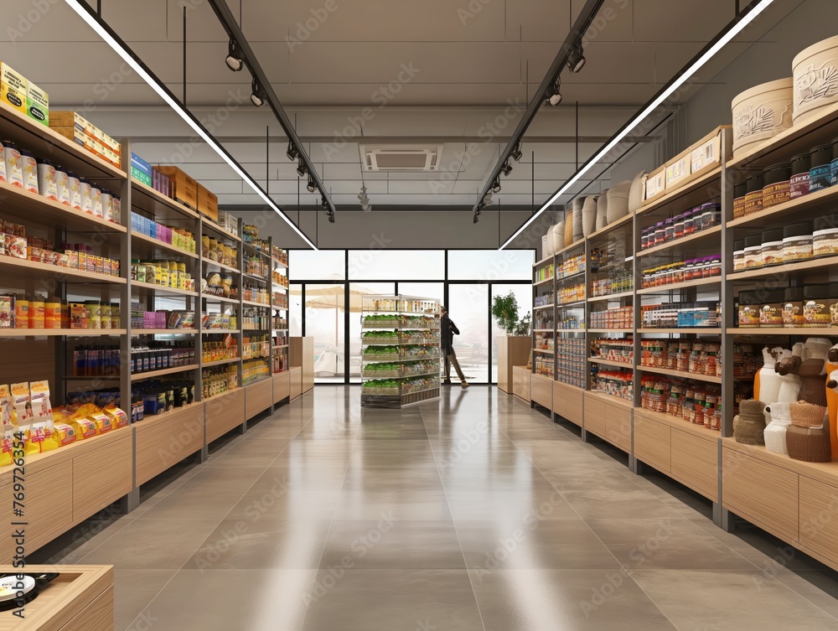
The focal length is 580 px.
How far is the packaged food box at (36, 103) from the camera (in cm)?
349.4
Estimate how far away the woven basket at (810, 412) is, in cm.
336.1
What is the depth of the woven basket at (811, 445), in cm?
327.1
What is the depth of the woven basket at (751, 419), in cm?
384.4
